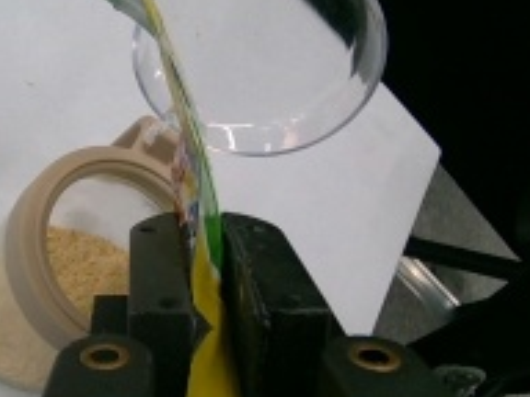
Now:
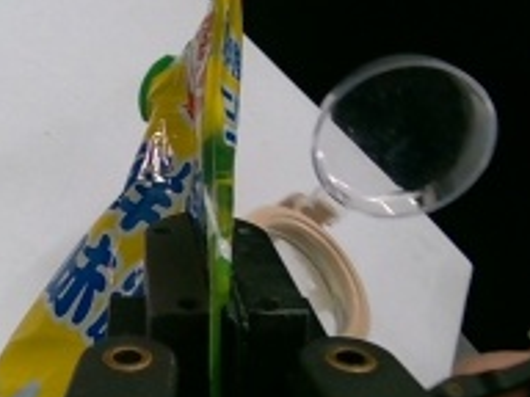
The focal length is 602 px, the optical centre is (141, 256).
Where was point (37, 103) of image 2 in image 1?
out of view
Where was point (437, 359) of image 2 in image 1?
[374, 277]
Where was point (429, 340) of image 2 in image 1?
[368, 255]
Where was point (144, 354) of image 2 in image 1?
on the gripper
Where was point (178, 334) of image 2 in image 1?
on the gripper
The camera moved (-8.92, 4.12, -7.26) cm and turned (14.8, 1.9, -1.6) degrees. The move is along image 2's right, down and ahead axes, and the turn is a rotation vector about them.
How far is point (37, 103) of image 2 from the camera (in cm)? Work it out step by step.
Same point in image 1: out of view, so can't triangulate
Depth ≈ 37.6 cm
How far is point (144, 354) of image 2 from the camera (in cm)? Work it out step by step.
Same point in image 1: it moves with the camera, so can't triangulate
Depth ≈ 7.6 cm
